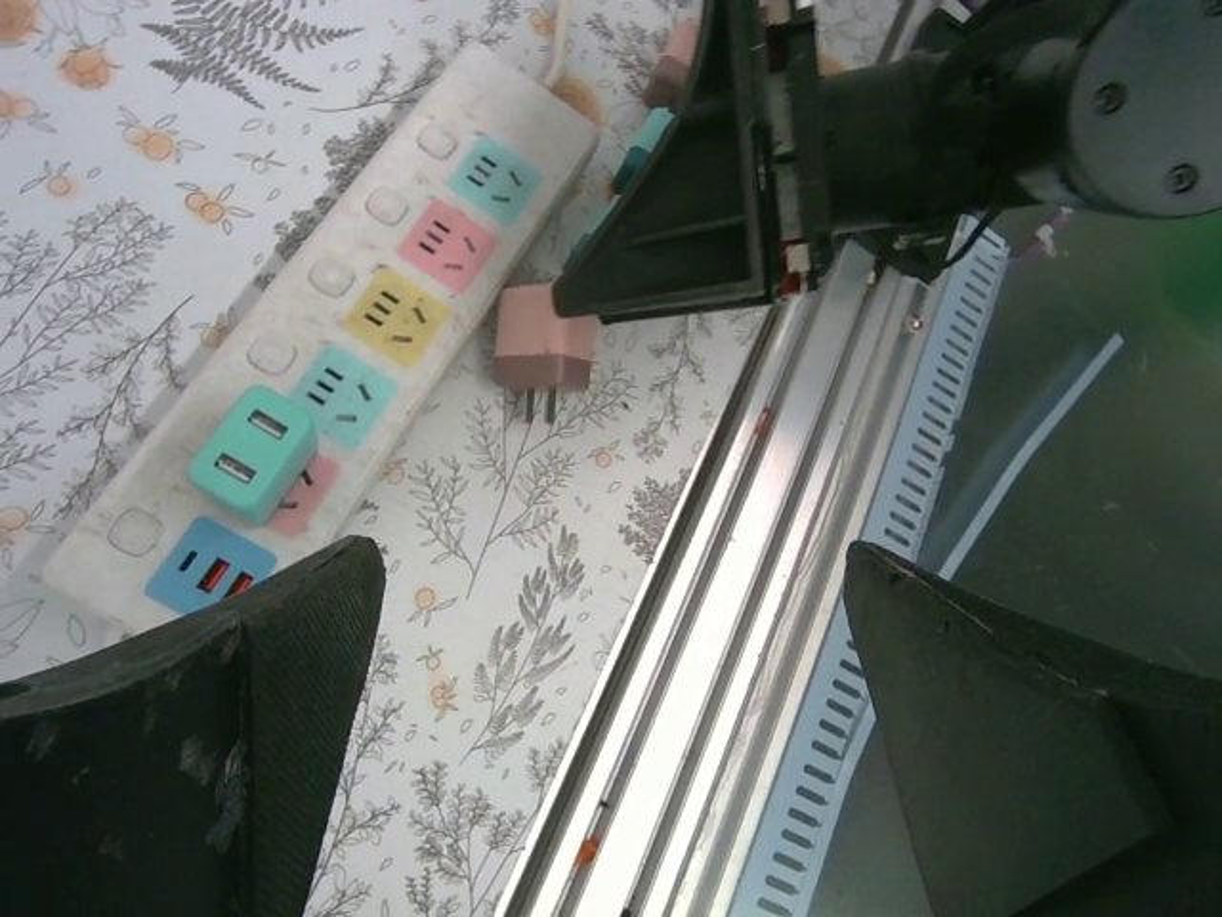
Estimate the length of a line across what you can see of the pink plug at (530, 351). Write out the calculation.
True size ≈ 4.5 cm
Edges: (494, 348), (593, 358)
Size in pixels = sqrt((593 - 494)^2 + (358 - 348)^2) = 100 px
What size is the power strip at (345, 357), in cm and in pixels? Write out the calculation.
True size ≈ 29.7 cm
Edges: (126, 630), (554, 97)
Size in pixels = sqrt((554 - 126)^2 + (630 - 97)^2) = 684 px
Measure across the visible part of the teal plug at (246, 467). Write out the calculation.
True size ≈ 4.1 cm
Edges: (220, 505), (291, 403)
Size in pixels = sqrt((291 - 220)^2 + (505 - 403)^2) = 124 px
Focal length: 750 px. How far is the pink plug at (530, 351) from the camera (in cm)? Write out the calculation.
Distance = focal length * true size / size in pixels = 750 * 4.5 / 100 = 33.8 cm
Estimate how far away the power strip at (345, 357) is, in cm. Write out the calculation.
Distance = focal length * true size / size in pixels = 750 * 29.7 / 684 = 32.6 cm
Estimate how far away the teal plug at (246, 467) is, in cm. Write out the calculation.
Distance = focal length * true size / size in pixels = 750 * 4.1 / 124 = 24.8 cm
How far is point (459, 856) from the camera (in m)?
0.313
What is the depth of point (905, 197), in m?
0.258
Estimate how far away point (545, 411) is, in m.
0.364
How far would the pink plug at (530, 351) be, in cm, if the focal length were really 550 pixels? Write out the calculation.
Distance = focal length * true size / size in pixels = 550 * 4.5 / 100 = 24.8 cm
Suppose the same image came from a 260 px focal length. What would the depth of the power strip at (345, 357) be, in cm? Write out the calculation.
Distance = focal length * true size / size in pixels = 260 * 29.7 / 684 = 11.3 cm
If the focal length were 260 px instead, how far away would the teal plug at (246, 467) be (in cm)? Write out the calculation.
Distance = focal length * true size / size in pixels = 260 * 4.1 / 124 = 8.6 cm
